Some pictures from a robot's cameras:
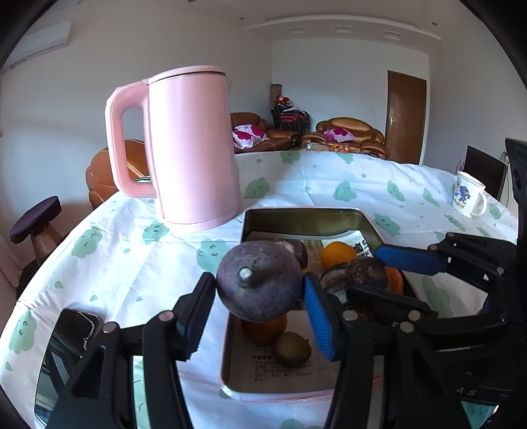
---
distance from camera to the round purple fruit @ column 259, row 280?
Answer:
Approx. 0.097 m
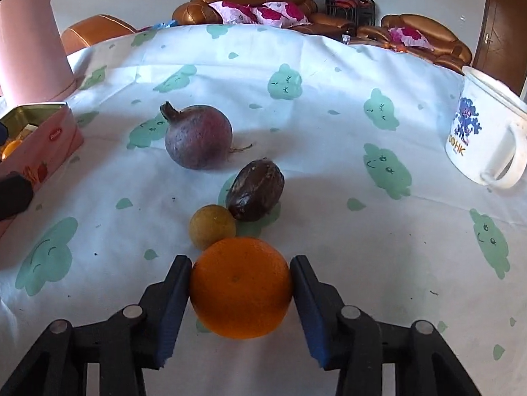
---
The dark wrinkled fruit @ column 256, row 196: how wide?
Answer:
Approx. 0.039 m
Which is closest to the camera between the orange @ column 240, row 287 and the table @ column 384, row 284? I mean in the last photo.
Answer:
The orange
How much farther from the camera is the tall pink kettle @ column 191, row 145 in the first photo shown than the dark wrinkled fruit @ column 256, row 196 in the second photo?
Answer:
0.089 m
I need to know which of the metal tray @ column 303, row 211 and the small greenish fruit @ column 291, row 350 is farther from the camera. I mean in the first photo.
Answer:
The metal tray
